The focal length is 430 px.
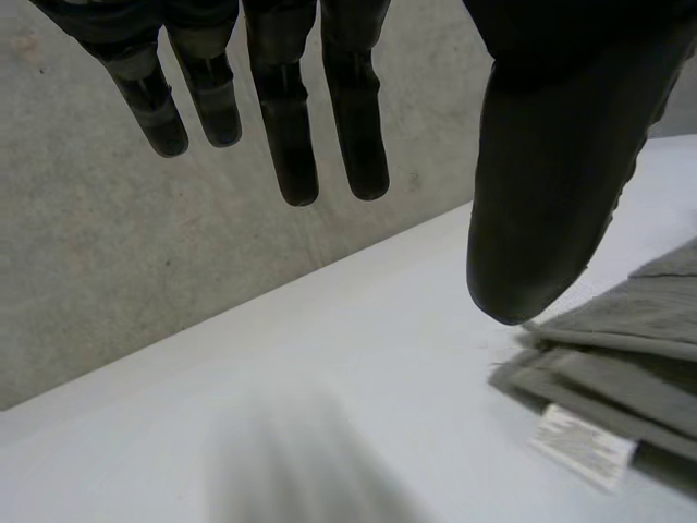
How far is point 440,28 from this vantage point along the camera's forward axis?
72.2 cm

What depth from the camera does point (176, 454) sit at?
0.346 metres

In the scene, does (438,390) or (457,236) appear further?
(457,236)

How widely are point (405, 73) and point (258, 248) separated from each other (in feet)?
1.243

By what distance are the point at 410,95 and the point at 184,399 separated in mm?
577

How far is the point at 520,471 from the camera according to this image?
226 millimetres

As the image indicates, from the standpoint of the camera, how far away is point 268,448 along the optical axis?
0.323 meters

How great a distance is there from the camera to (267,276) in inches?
26.34

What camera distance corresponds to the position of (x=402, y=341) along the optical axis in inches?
16.17

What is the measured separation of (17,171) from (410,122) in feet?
1.859

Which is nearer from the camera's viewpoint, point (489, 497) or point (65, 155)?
point (489, 497)

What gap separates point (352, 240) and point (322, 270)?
0.254 ft

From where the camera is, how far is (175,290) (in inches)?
24.41

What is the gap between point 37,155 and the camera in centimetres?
53.2

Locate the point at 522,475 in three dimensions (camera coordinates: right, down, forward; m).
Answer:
(0.091, 0.111, 0.223)

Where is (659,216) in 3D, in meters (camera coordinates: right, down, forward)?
(0.387, -0.061, 0.530)

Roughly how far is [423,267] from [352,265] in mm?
129

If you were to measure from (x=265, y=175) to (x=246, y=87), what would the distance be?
0.127 metres

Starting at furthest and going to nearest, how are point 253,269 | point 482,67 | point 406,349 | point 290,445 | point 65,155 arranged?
1. point 482,67
2. point 253,269
3. point 65,155
4. point 406,349
5. point 290,445

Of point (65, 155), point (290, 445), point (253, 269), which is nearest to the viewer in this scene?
point (290, 445)

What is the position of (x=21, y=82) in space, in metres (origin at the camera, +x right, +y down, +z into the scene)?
(-0.399, -0.222, 0.515)

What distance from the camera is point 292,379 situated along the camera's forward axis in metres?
0.406

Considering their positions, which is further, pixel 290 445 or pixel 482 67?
pixel 482 67
